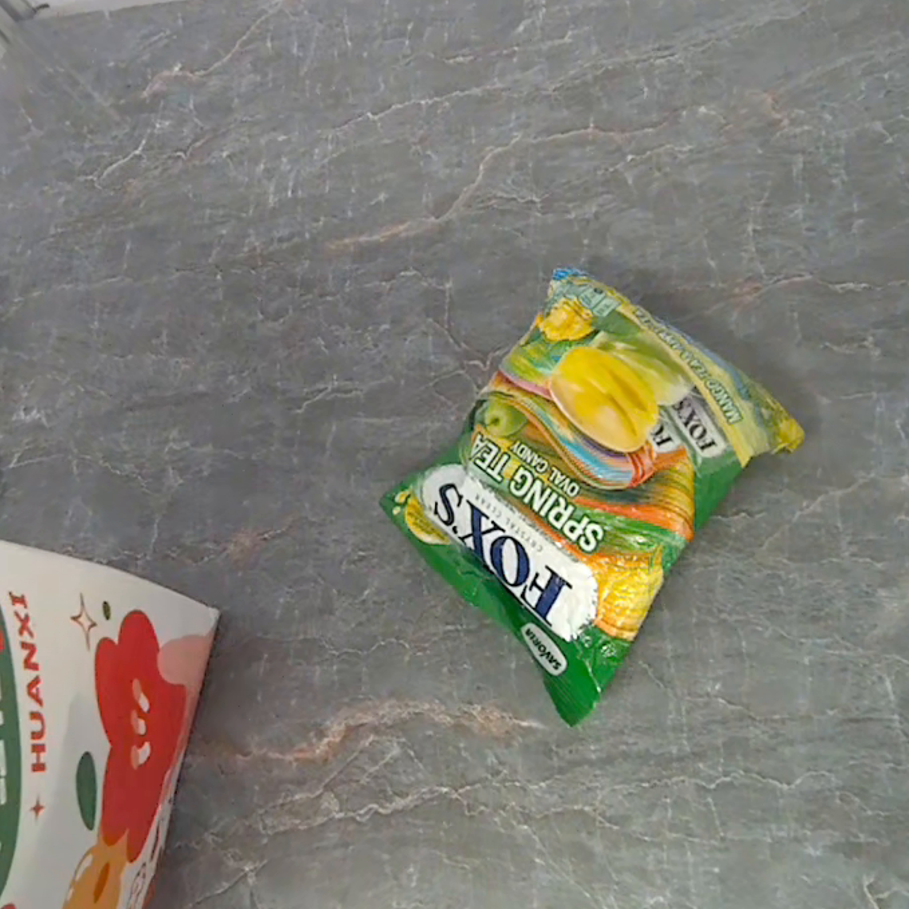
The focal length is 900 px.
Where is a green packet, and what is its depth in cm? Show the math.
Pixel: (615, 429)
Edges: (482, 608), (692, 339)
Span in the image = √((692 − 482)² + (608 − 339)²) = 341 px
True span ≈ 13.3 cm
Distance = focal length × true span / span in the image = 900 × 13.3 / 341 = 35.1 cm
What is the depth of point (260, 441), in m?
0.491
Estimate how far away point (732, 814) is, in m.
0.335
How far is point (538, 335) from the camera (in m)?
0.392
